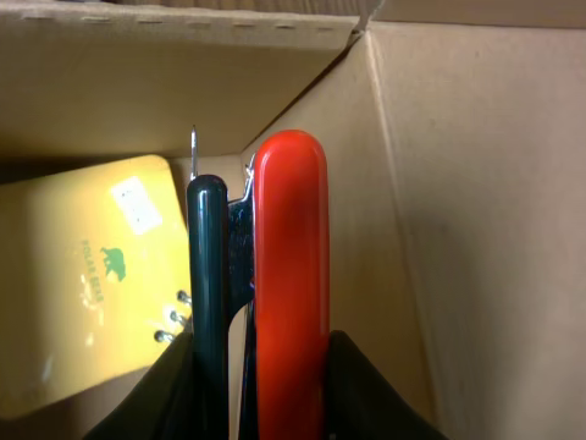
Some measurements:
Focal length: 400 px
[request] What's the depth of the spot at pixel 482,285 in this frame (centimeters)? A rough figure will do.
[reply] 10
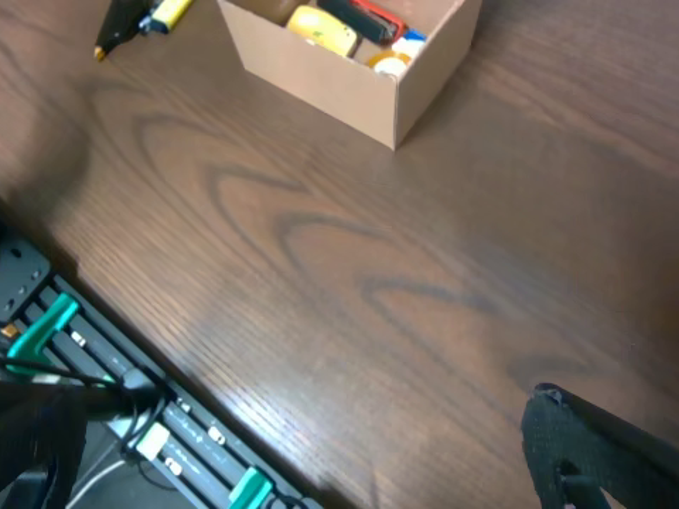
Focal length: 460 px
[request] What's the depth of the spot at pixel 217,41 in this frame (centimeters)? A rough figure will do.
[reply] 51
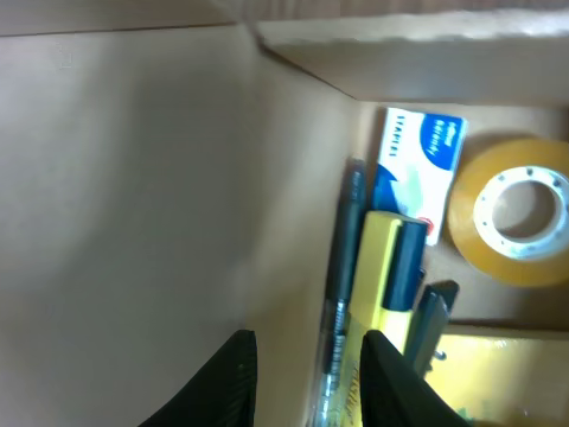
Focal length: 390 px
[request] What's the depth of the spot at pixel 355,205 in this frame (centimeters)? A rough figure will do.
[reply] 15
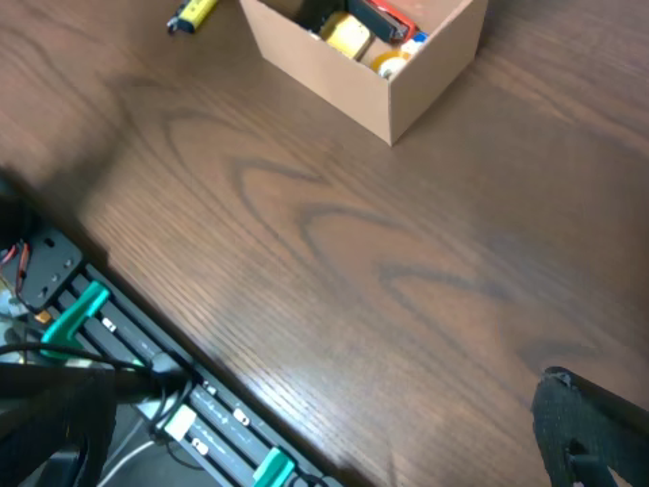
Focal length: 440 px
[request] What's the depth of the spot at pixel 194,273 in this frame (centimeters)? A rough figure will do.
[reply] 43
